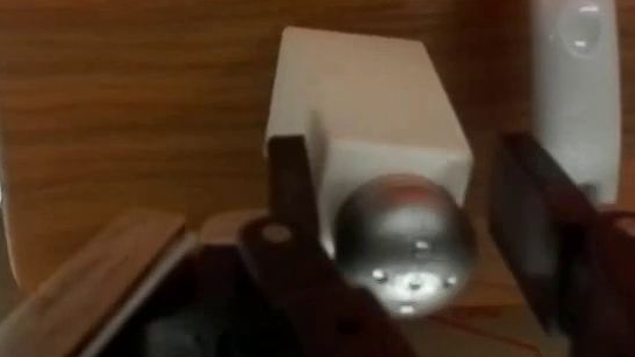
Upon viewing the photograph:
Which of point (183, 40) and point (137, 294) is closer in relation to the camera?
point (137, 294)

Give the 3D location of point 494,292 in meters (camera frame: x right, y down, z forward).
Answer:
(0.051, 0.032, 0.258)

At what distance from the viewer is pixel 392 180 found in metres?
0.157

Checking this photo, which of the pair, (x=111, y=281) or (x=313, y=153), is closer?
(x=111, y=281)

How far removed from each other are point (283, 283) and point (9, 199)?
14.0 cm

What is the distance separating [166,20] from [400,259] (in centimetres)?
9.4

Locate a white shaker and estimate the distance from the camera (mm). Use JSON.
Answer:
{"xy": [371, 88], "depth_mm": 181}

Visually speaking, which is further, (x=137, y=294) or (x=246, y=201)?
(x=246, y=201)

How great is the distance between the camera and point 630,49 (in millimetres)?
227

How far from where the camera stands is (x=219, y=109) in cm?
22.2

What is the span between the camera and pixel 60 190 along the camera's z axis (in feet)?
0.747

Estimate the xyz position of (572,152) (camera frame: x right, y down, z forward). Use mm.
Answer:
(56, -6, 196)

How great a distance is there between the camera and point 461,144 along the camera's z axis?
0.165 meters

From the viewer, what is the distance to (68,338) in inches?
4.01

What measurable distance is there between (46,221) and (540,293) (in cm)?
13.8

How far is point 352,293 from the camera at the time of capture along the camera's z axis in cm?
10.6

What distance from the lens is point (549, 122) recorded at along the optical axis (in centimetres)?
19.4

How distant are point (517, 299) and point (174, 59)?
0.403 ft
